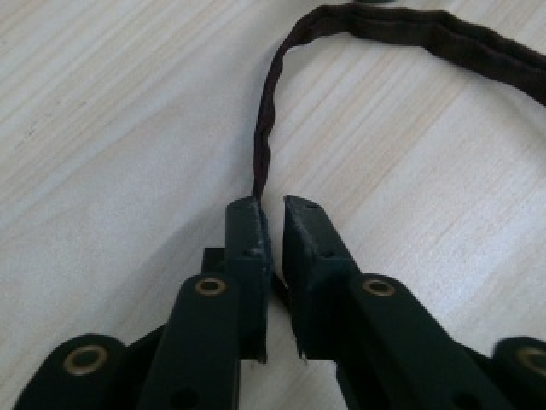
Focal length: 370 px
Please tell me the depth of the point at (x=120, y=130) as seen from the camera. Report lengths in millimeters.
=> 120 millimeters
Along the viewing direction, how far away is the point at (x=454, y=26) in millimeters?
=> 130 millimeters
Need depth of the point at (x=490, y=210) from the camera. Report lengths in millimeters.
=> 123 millimeters
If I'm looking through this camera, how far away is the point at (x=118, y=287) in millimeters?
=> 111 millimeters
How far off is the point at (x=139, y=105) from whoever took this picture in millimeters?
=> 122 millimeters
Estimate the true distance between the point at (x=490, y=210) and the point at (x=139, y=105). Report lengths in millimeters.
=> 119 millimeters
